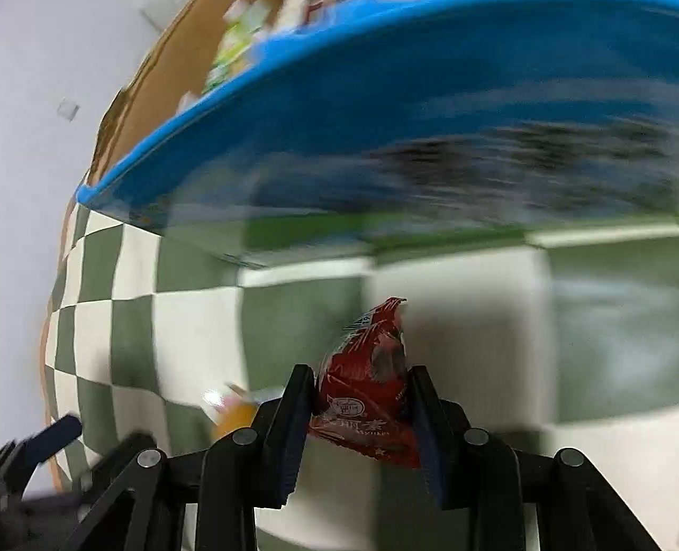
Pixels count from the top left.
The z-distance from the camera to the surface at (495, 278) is 5 in.
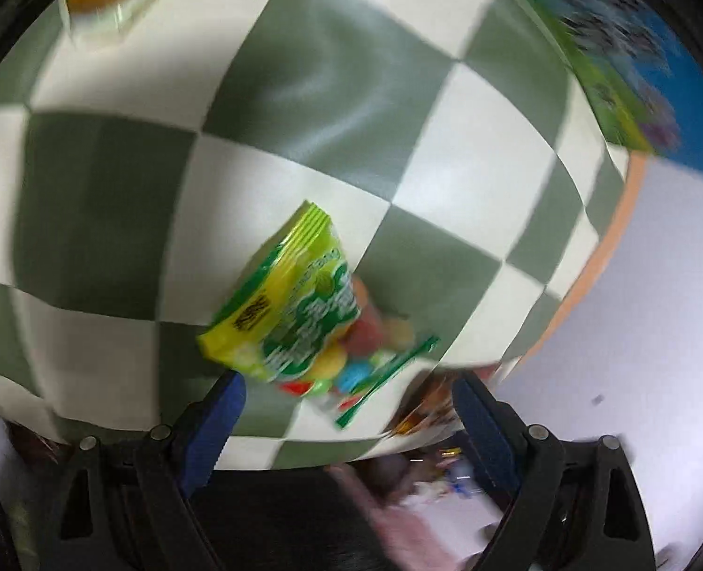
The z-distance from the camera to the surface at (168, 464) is 2 in.
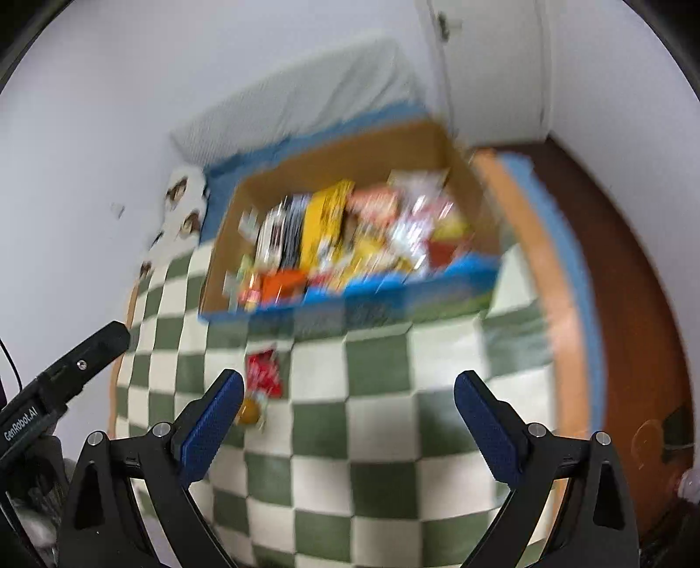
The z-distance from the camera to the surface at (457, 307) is 10 in.
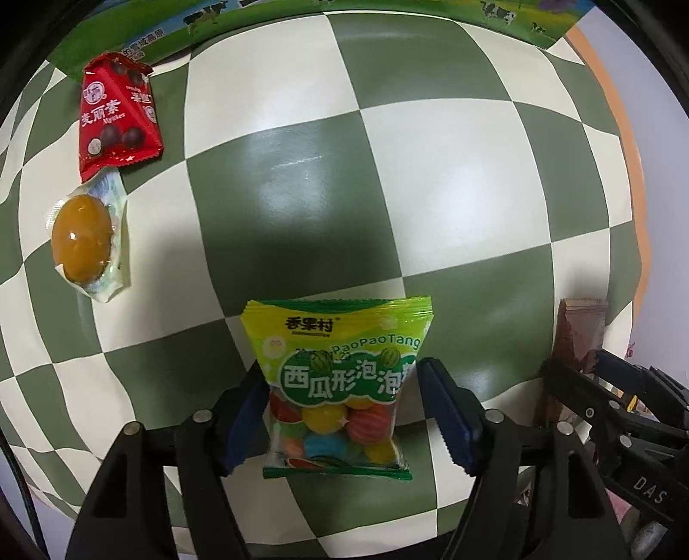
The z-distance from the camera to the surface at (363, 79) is 3 in.
